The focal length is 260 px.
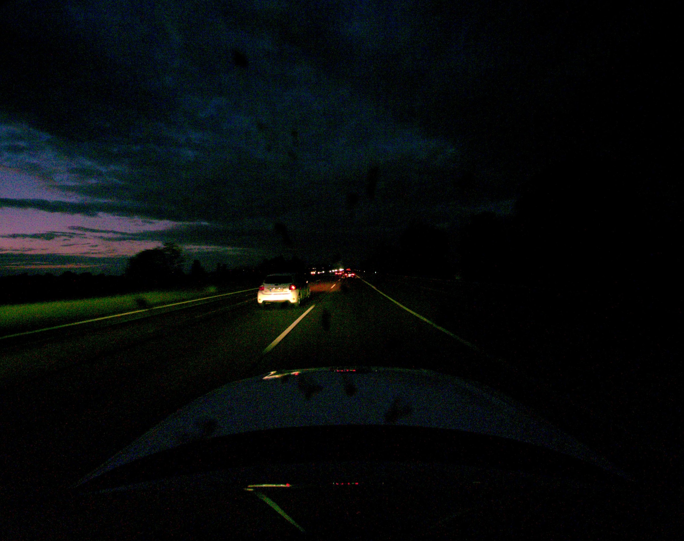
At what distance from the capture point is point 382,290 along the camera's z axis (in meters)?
18.7

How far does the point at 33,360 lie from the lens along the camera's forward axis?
3781mm

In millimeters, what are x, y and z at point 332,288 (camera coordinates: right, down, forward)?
(-1239, 1669, 22103)

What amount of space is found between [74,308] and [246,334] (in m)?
7.63

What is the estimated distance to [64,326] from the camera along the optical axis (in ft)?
25.6

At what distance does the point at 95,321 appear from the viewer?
330 inches

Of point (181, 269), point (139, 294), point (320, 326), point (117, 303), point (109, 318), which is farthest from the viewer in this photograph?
point (181, 269)

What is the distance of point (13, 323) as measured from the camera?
23.8 feet

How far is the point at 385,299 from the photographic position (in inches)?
515

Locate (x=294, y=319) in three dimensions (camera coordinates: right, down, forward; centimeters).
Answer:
(-165, 158, 815)

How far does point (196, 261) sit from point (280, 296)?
55926 millimetres

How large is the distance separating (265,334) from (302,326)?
1212 millimetres

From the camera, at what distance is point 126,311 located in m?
10.7

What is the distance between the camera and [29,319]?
762 cm

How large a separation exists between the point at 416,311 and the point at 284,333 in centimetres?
496

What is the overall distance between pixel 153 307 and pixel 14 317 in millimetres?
4331

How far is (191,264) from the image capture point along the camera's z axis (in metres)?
55.5

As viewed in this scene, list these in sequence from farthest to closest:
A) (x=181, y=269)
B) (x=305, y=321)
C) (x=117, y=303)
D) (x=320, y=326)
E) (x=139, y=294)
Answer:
(x=181, y=269) → (x=139, y=294) → (x=117, y=303) → (x=305, y=321) → (x=320, y=326)

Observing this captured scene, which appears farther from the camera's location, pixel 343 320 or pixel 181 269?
pixel 181 269

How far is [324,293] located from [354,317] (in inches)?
373

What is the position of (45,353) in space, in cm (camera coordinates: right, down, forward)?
(-464, 129, 394)

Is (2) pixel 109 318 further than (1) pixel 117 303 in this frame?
No

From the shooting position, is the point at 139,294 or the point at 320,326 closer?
the point at 320,326
